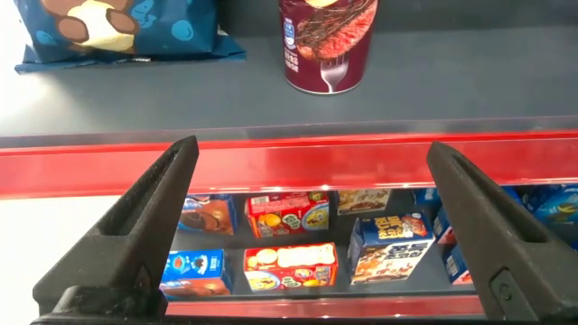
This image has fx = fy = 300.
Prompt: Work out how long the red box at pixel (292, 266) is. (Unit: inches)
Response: ~5.7in.

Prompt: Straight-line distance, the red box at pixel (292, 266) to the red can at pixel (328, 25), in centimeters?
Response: ~35.8cm.

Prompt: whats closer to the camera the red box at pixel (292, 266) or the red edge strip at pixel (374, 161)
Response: The red edge strip.

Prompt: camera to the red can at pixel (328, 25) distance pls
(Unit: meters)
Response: ~0.186m.

